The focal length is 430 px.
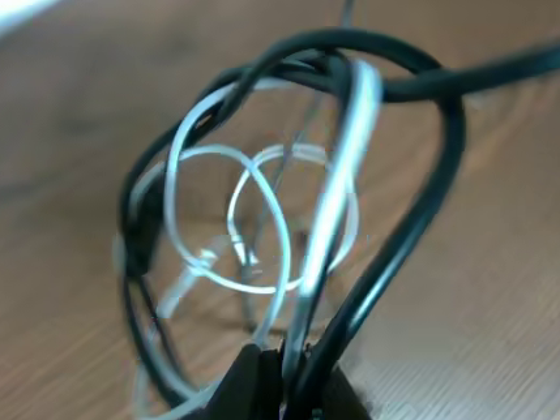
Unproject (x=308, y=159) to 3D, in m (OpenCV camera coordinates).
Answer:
(0.022, -0.039, 0.333)

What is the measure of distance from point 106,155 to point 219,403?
29.7cm

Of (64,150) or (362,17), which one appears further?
(362,17)

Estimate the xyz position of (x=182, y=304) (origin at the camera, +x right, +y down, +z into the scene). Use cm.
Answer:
(-7.0, 6.8, 30.2)

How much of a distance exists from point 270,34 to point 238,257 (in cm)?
19.3

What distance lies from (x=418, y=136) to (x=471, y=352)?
17.3cm

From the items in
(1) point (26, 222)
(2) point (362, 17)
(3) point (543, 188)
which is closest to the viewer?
(1) point (26, 222)

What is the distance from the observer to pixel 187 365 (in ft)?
0.958

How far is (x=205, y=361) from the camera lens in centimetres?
29.3

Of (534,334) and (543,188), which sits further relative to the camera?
(543,188)

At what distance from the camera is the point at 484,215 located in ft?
1.094

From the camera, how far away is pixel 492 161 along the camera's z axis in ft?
1.135

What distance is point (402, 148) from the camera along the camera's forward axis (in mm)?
344

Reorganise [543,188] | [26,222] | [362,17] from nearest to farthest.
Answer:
[26,222]
[543,188]
[362,17]

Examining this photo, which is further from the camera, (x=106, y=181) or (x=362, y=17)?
(x=362, y=17)

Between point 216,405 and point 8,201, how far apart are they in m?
0.315

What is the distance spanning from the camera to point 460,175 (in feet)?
1.118

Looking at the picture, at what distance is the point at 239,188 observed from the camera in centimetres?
32.7

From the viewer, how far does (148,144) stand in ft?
1.091

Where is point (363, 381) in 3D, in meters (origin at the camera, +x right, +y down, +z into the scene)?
(0.059, 0.122, 0.296)

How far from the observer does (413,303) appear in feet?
1.024

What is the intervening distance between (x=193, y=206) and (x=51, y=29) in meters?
0.195

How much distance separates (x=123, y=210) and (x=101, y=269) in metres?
0.045
